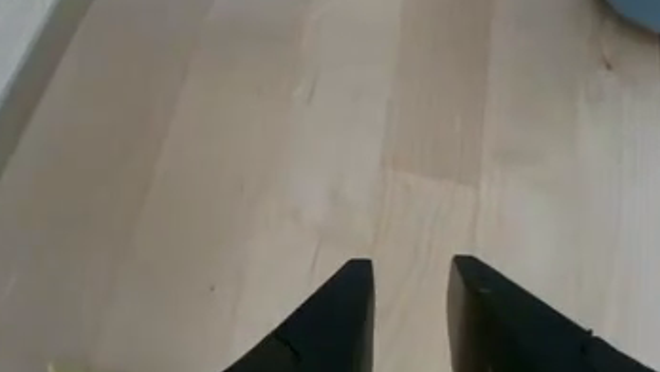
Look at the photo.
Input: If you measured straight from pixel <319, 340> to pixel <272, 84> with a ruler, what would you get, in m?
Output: 0.23 meters
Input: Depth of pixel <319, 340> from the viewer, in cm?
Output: 7 centimeters
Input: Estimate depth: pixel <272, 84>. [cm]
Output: 29 centimeters
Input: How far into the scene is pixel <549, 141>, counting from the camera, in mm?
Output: 291 millimeters
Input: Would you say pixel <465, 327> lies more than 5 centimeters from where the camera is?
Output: yes
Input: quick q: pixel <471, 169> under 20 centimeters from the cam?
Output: no
